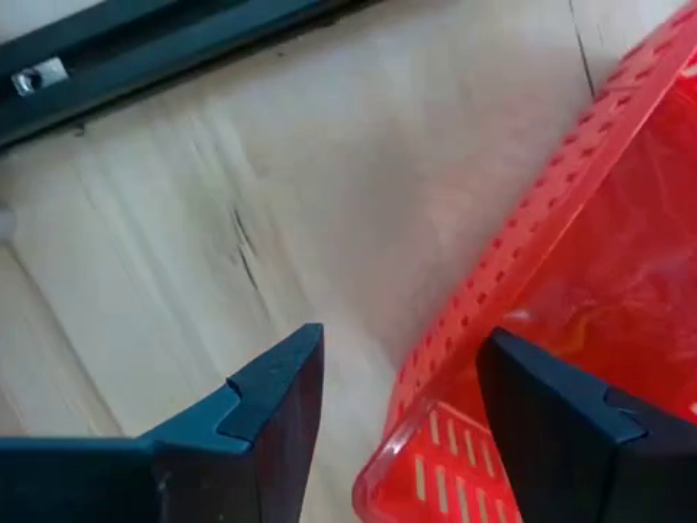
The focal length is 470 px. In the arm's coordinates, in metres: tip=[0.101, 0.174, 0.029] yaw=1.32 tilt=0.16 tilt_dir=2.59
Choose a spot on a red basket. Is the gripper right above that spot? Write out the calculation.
Red basket: at (651, 269)
Spot straight below the gripper: (390, 295)
Gap right in the image: about 0.088 m
Gap up in the image: about 0.008 m
Image right, in the arm's axes = (cos(yaw), sin(yaw)) = (cos(1.32), sin(1.32)) = (0.248, 0.969)
Image up, in the arm's axes = (-sin(yaw), cos(yaw)) = (-0.969, 0.248)
Move = gap right * image right + gap up * image up = 0.088 * (0.248, 0.969) + 0.008 * (-0.969, 0.248) = (0.014, 0.087) m
New position = tip + move = (0.101, 0.174) + (0.014, 0.087) = (0.115, 0.261) m
Length of the move = sqrt(0.014^2 + 0.087^2) = 0.088 m
Lined up (within 0.02 m)? 0.088 >= 0.02, so no
